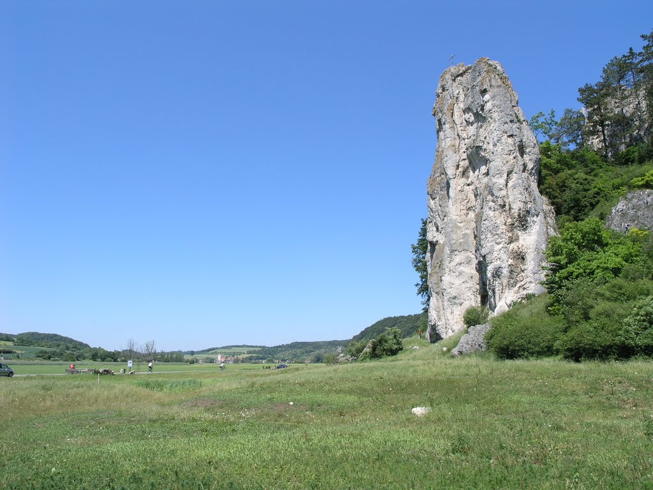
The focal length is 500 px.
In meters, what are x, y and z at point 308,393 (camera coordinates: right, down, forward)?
(-0.89, 7.28, 24.33)

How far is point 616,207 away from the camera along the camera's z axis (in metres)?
42.6

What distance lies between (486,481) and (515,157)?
43.1 meters

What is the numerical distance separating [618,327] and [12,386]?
3484 cm

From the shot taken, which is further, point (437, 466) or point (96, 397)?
point (96, 397)

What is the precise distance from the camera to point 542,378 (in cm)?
2191

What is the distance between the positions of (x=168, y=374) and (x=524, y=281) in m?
38.9

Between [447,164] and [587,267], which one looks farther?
[447,164]

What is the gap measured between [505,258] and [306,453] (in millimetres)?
37623

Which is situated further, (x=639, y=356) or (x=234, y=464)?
(x=639, y=356)

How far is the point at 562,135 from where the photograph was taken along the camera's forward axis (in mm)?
73625

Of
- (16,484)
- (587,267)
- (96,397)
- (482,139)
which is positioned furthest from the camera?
(482,139)

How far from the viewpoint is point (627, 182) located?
47.4 m

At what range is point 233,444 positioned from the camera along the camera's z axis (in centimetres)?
1205

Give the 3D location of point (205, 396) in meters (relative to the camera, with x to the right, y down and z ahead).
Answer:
(-6.47, 8.06, 26.39)

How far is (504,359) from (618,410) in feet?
58.1

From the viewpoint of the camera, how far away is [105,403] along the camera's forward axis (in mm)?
25250

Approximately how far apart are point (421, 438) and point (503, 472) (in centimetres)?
306

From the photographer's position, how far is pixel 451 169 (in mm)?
56375

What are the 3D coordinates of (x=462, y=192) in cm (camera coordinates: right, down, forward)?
(1514, -588, 5541)

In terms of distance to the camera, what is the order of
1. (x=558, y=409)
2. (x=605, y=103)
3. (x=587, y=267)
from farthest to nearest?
(x=605, y=103) → (x=587, y=267) → (x=558, y=409)

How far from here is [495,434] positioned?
11.7 metres

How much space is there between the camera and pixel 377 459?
1003cm
